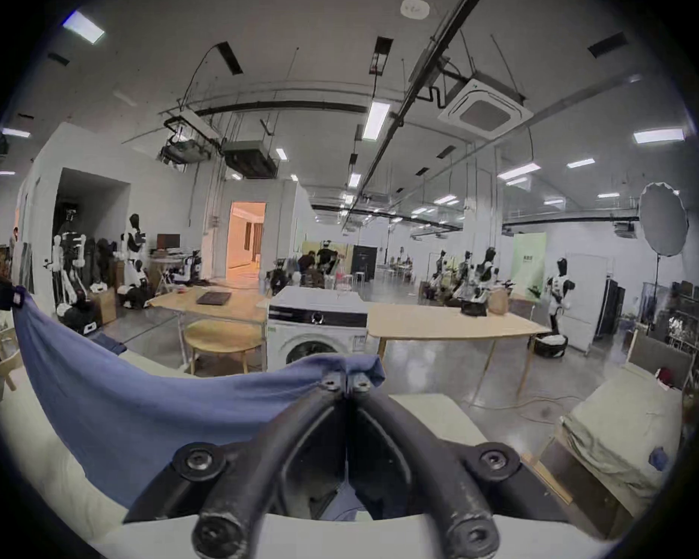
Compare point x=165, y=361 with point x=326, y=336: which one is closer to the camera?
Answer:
Point x=326, y=336
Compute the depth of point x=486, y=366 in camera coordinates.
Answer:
2.09m
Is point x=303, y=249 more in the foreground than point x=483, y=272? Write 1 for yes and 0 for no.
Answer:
0
